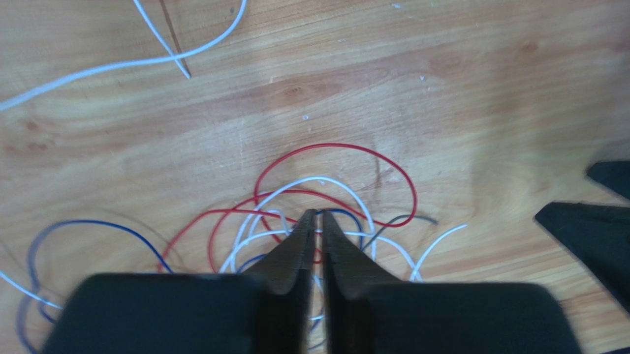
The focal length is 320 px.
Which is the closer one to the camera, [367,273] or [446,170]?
[367,273]

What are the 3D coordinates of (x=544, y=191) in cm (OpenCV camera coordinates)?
(15.0, 0.8, 21.1)

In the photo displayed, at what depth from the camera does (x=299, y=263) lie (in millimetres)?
86

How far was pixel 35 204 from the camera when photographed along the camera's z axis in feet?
0.596

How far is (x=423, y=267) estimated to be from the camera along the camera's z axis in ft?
0.727

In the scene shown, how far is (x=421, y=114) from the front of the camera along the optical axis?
0.609 feet

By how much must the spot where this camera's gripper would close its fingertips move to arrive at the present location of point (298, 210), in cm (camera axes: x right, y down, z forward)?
(-1.2, 0.0, 4.9)

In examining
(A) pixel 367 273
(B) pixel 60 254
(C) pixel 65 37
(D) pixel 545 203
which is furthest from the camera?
(D) pixel 545 203

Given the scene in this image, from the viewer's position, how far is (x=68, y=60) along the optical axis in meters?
0.159

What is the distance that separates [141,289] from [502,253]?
245 mm

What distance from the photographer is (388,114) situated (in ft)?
0.604

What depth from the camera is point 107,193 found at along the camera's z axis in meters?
0.184

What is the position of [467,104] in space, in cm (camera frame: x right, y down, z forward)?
(8.7, -4.4, 18.6)

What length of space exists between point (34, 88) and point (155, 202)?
0.082m

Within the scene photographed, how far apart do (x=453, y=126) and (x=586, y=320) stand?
0.208m

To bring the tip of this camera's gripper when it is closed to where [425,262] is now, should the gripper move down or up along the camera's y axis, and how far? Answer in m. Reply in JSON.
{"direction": "down", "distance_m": 0.038}

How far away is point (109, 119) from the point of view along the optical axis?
6.71 inches

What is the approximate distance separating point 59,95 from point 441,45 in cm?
20.5

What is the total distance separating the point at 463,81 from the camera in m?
0.182

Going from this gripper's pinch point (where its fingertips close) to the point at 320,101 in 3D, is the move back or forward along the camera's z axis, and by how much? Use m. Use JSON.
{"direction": "forward", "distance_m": 0.029}

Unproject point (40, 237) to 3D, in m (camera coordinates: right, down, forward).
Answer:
(-0.167, 0.034, 0.188)

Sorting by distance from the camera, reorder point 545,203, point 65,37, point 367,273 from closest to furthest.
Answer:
point 367,273 → point 65,37 → point 545,203

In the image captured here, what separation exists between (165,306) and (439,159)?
0.620 feet

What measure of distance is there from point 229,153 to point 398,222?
0.375 ft

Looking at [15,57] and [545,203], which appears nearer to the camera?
[15,57]

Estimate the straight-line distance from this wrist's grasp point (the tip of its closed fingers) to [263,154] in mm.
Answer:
58
